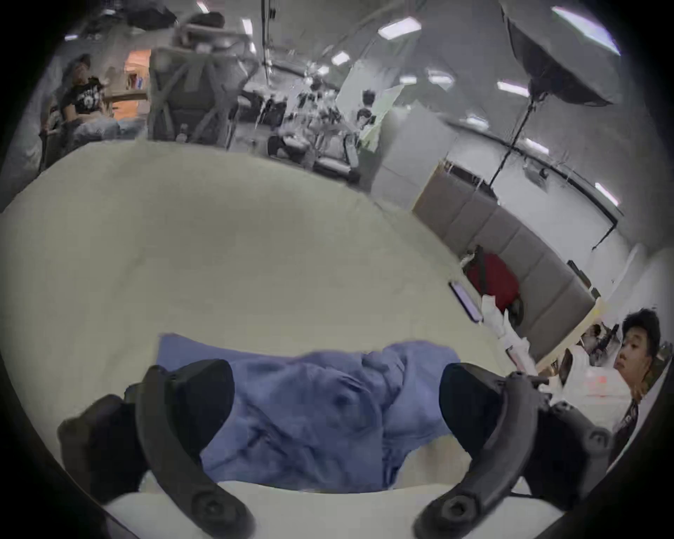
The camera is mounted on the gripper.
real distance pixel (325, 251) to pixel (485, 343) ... 48 centimeters
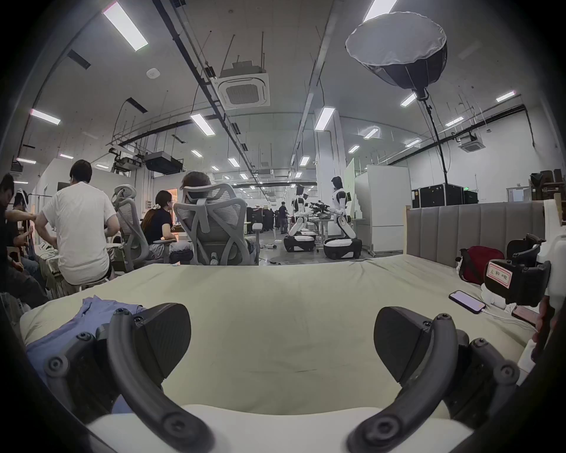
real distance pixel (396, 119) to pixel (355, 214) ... 553 centimeters
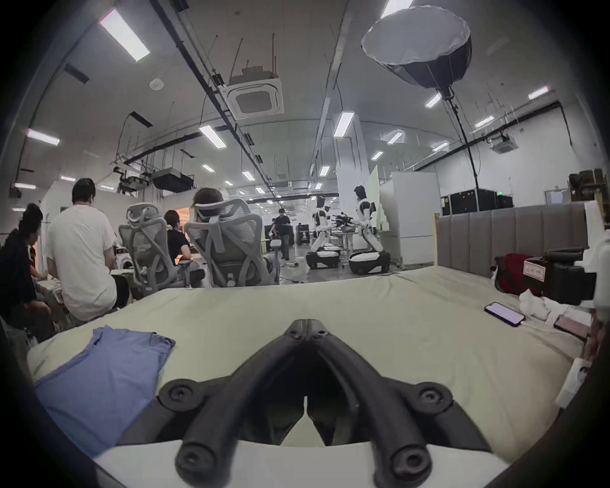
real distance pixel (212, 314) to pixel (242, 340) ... 27 centimeters
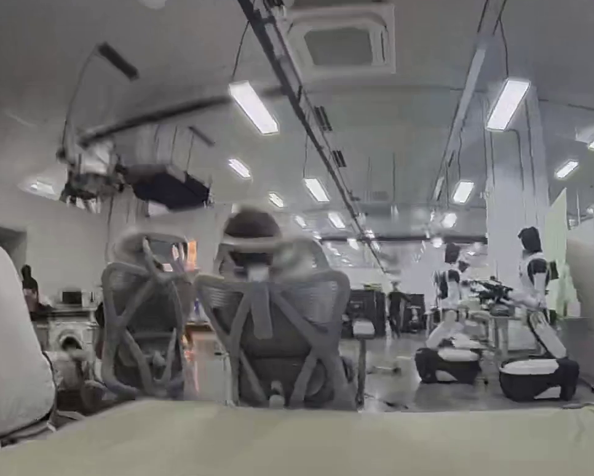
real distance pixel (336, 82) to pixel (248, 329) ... 620 centimeters
